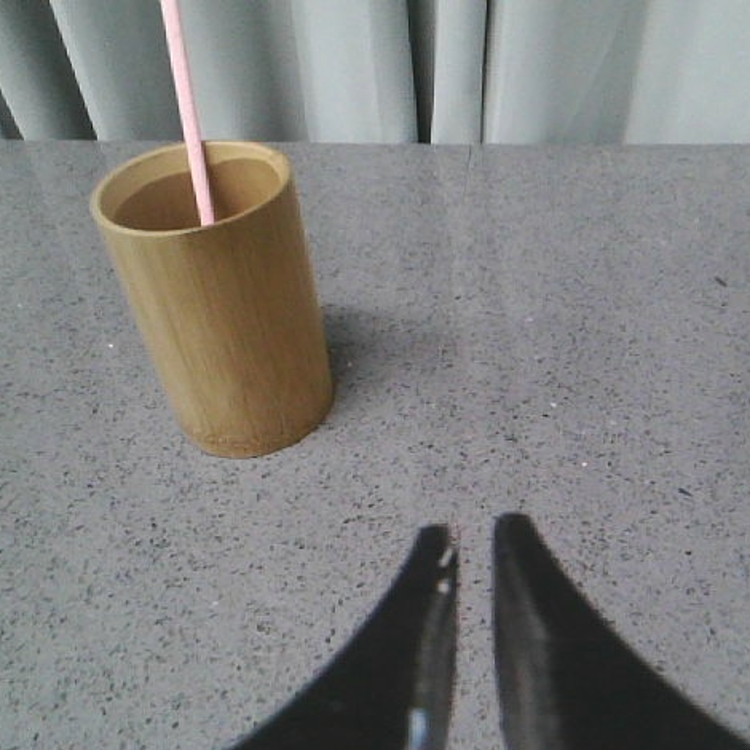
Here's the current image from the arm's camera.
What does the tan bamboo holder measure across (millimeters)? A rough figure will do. 76 mm
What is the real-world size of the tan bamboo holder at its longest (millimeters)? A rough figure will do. 148 mm
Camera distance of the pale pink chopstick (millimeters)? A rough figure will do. 343 mm
